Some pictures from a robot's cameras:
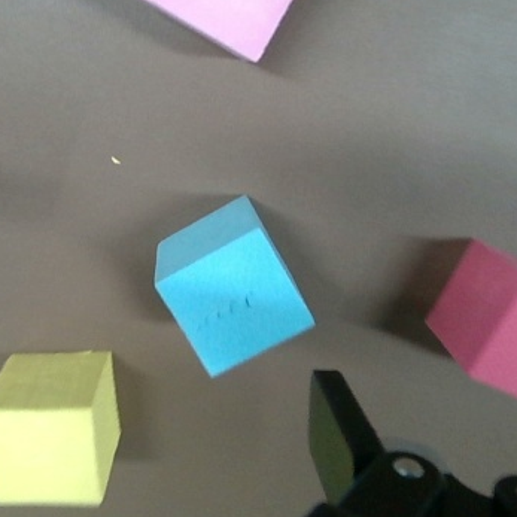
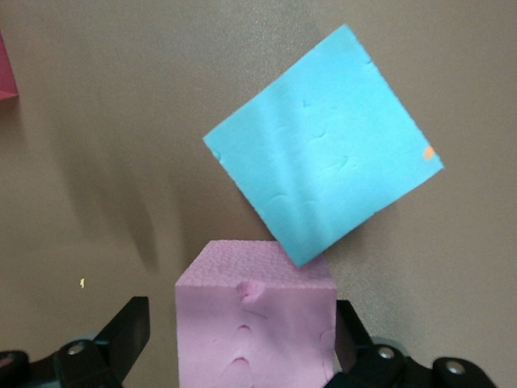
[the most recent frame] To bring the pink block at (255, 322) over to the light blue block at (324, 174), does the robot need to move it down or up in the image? up
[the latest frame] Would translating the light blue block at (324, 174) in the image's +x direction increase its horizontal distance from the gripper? Yes
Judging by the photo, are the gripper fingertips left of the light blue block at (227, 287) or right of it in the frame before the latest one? left
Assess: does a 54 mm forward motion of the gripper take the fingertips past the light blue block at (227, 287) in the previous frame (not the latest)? No
